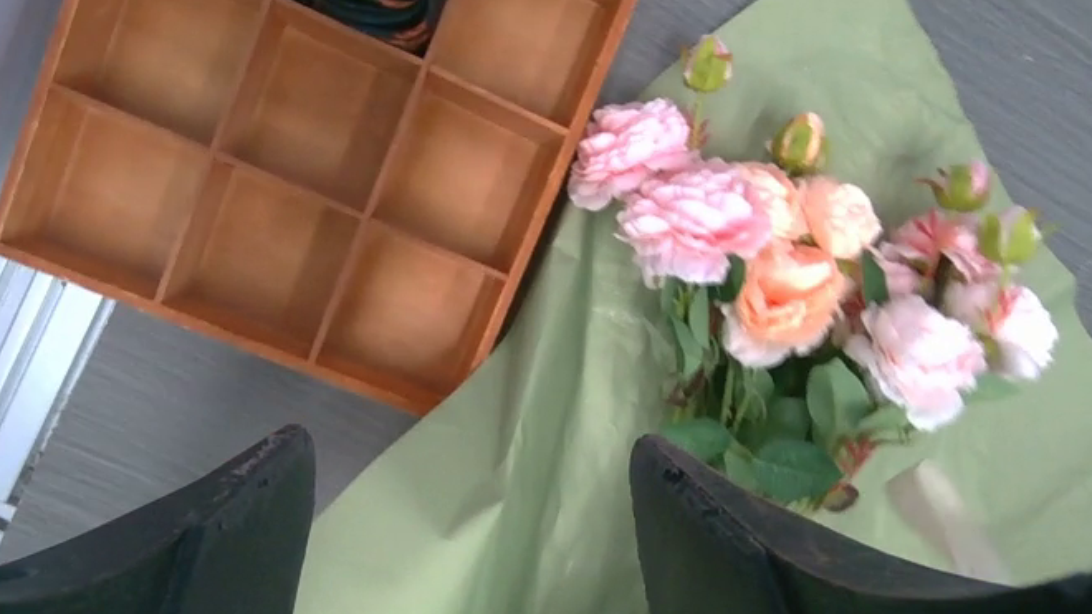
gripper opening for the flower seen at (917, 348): 2.6 inches
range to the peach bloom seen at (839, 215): 15.1 inches
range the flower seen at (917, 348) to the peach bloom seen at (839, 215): 3.2 inches
